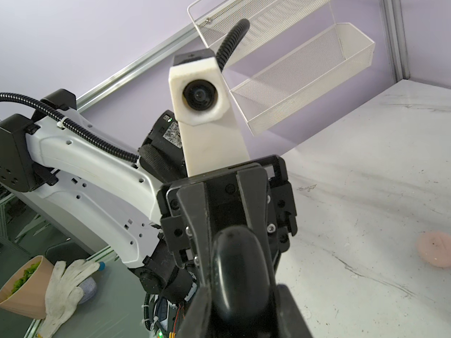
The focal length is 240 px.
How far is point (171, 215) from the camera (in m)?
0.180
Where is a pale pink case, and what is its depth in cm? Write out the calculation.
Pixel: (437, 249)
Edge pixels: (439, 231), (439, 267)
Apparent span = 267 - 231 = 36 px
True span ≈ 5.2 cm
Depth = focal length * true span / apparent span = 240 * 5.2 / 36 = 34.7 cm
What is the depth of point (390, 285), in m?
0.351
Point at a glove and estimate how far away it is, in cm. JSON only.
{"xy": [64, 294], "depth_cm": 66.1}
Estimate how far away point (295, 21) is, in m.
0.499
